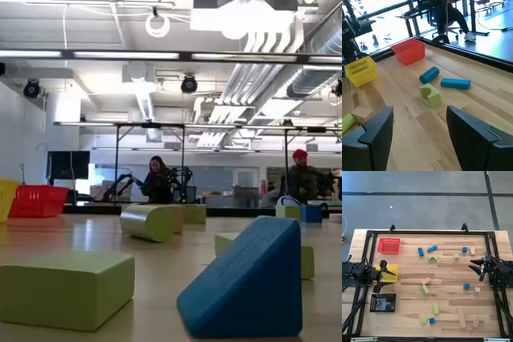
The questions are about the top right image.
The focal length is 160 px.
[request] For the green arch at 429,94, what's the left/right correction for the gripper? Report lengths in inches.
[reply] 1.8in to the right.
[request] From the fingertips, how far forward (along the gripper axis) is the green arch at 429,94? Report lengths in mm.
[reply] 267mm.
